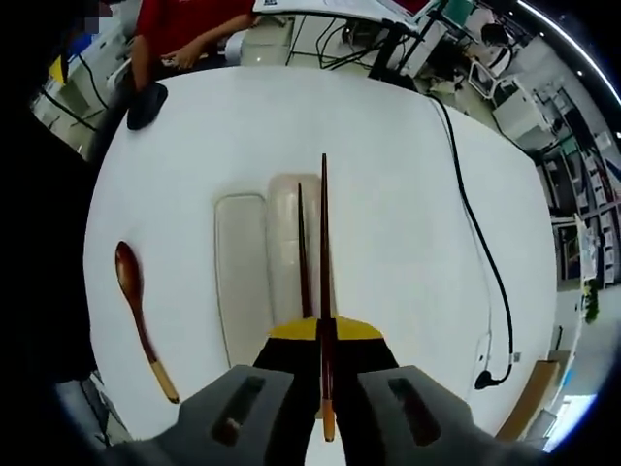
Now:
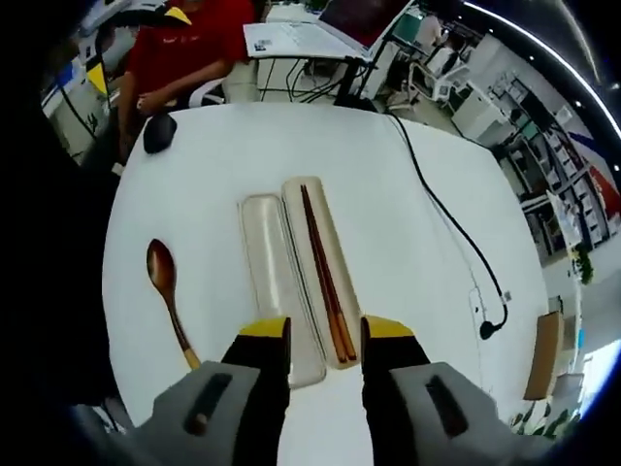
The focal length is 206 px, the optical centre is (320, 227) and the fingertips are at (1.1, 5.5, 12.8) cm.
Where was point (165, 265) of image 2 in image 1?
[130, 271]
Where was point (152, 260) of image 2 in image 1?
[119, 263]
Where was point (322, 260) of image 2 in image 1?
[305, 277]
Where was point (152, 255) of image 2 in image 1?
[119, 258]
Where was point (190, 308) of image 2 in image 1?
[157, 318]
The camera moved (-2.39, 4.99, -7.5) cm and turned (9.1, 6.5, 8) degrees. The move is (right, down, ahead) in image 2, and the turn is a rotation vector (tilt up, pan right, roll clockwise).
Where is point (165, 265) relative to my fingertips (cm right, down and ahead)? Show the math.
Match in image 1: (130, 271)
Lens distortion: too large to triangulate
Depth by eye ≈ 18.3 cm
Right of the camera ≈ -17.7 cm
Down from the camera ≈ 4.3 cm
Offset = (right, down, depth) − fingertips = (-17.7, 4.3, 18.3) − (1.1, 5.5, 12.8) = (-18.8, -1.2, 5.5) cm
Between the fingers? no
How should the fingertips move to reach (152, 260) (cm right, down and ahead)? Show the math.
Match in image 1: (119, 263)
Lens distortion: too large to triangulate
Depth by eye ≈ 17.6 cm
Right of the camera ≈ -19.2 cm
Down from the camera ≈ 3.8 cm
Offset = (right, down, depth) − fingertips = (-19.2, 3.8, 17.6) − (1.1, 5.5, 12.8) = (-20.3, -1.7, 4.8) cm
Between the fingers? no
